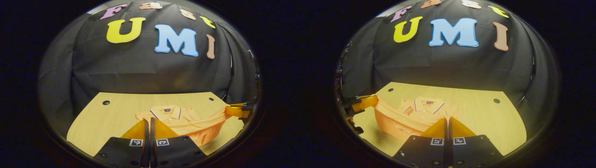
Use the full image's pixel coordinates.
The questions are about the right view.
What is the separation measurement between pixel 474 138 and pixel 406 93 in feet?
1.776

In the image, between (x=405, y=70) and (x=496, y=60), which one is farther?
(x=405, y=70)

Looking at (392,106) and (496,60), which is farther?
(496,60)

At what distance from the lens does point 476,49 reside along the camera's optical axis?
1.372 feet

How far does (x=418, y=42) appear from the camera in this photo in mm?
437

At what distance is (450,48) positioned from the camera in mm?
440

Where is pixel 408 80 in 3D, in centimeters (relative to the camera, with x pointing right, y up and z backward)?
(-35.3, 5.6, -60.7)

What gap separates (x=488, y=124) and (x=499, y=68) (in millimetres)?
452

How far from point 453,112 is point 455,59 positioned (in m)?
0.375

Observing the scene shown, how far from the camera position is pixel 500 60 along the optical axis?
1.369 ft

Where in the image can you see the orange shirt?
(407, 116)

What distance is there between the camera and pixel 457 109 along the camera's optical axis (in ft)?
1.245

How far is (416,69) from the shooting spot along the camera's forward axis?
0.545 m

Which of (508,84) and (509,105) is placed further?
(508,84)

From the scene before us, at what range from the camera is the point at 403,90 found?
0.527 metres

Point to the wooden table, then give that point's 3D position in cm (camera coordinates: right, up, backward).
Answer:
[488, 121], at (21.3, -20.2, -29.3)

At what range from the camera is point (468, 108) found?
15.25 inches

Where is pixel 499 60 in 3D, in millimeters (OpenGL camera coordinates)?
(388, 217, -419)
